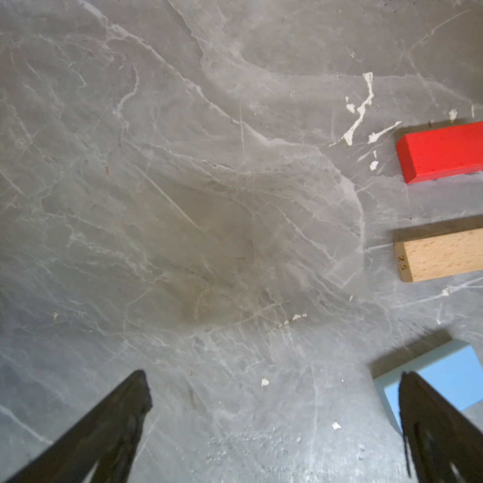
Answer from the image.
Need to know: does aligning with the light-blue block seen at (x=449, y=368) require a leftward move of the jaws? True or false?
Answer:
false
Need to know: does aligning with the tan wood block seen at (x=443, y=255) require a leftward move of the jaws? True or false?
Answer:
false
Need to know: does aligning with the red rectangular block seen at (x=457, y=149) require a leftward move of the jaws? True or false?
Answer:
false
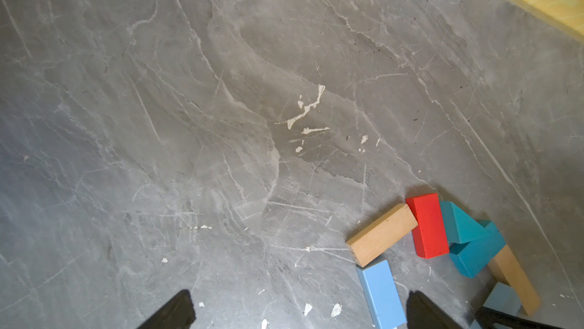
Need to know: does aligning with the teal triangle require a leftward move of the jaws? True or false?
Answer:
false
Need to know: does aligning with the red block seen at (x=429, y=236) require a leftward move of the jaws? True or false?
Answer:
false
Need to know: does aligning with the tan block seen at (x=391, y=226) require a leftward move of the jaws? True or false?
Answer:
false
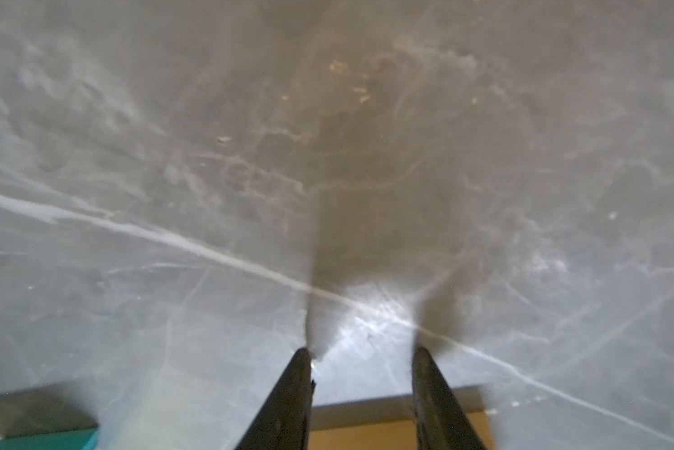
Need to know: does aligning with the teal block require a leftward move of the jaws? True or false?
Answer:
true
